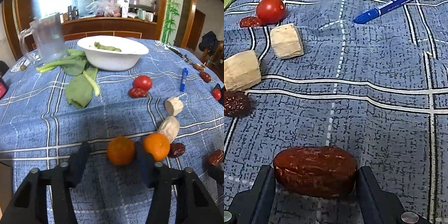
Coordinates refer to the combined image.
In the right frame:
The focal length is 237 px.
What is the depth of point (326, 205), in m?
0.123
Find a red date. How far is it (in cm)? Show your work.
Pixel: (316, 176)
Edges: (315, 146), (315, 197)
Apparent size = 197 - 146 = 51 px
True size: about 2.6 cm
Distance from the camera = focal length * true size / apparent size = 237 * 2.6 / 51 = 12.1 cm
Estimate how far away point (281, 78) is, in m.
0.185
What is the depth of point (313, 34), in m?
0.208
